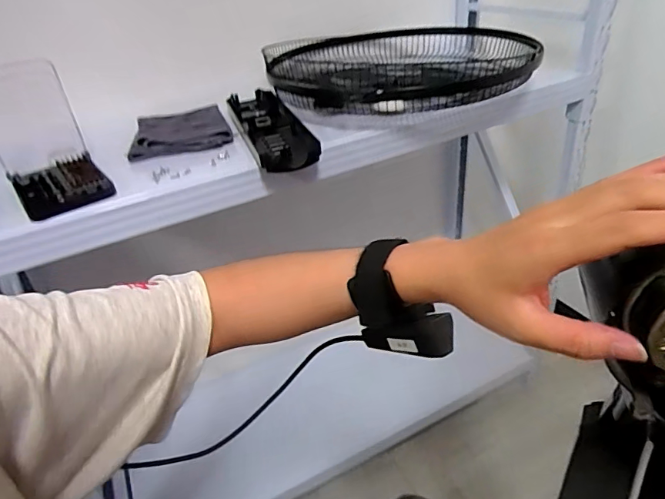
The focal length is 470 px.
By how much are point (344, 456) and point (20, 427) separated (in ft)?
3.161

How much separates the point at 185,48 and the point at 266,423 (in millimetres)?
1025

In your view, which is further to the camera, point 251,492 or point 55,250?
point 251,492

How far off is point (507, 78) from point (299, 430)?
98.1 centimetres

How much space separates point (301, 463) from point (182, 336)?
915 millimetres

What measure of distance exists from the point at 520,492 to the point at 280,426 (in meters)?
0.627

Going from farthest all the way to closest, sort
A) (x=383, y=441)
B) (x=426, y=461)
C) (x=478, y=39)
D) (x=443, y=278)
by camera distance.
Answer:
(x=426, y=461)
(x=383, y=441)
(x=478, y=39)
(x=443, y=278)

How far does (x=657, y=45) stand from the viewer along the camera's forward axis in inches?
44.89

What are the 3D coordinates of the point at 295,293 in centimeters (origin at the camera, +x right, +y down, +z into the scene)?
(-2.9, 3.5, 37.9)

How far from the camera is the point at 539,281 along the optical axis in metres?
0.256

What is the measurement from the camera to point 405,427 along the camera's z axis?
3.959 ft

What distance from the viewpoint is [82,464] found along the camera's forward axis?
0.378 meters

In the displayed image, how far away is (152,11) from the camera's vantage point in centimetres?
113.1

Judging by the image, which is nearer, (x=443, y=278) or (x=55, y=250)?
(x=443, y=278)

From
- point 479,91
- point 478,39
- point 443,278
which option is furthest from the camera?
point 478,39

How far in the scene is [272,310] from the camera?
1.276ft

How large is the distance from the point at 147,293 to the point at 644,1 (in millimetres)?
1318

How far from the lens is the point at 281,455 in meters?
1.202

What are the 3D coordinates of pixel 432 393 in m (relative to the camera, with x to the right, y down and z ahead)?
(0.270, 0.386, 1.270)

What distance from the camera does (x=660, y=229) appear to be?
0.215 m

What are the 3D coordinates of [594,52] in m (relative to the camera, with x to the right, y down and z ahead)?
(0.513, -0.385, 0.924)

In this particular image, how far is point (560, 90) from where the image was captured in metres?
0.888

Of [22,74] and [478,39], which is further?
[478,39]
